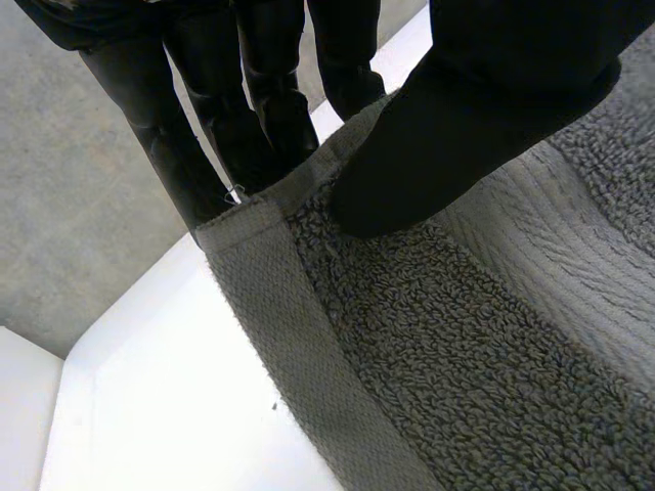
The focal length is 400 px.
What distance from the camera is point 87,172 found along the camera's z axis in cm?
54.7

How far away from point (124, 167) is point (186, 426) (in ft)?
1.292

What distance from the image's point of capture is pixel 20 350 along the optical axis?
0.530 m

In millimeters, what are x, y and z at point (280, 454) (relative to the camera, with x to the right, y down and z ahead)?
(-33, 142, 275)

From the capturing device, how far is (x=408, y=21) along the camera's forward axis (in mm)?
703

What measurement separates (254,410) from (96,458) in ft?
0.552

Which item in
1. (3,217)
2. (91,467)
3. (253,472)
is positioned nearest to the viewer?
(253,472)

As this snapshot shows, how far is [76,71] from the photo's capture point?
510mm

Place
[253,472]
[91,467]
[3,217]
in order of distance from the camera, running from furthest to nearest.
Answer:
[3,217], [91,467], [253,472]

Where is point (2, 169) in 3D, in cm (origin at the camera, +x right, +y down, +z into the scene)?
(-41.2, -10.1, 50.3)

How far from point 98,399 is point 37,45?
42.9 centimetres

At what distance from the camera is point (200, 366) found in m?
0.373

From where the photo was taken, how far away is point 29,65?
0.488 metres

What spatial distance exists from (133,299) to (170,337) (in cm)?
17.1

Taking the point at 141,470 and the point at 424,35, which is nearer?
the point at 141,470

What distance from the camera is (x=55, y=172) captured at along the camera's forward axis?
0.530m

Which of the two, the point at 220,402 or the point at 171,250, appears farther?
the point at 171,250

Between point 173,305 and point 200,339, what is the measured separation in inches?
3.99

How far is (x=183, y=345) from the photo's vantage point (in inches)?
16.27

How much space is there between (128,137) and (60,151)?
0.085 m

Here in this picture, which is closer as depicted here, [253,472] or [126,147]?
[253,472]

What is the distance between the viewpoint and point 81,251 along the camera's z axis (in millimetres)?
571

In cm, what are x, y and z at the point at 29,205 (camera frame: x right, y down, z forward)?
(-39.6, -5.8, 52.7)
